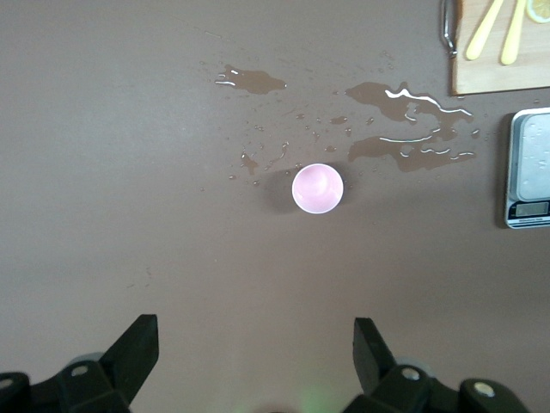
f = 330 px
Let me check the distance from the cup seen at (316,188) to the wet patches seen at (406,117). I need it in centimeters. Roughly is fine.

roughly 19 centimetres

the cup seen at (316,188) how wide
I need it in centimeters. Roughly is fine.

roughly 9 centimetres

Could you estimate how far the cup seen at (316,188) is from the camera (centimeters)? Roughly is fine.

roughly 58 centimetres

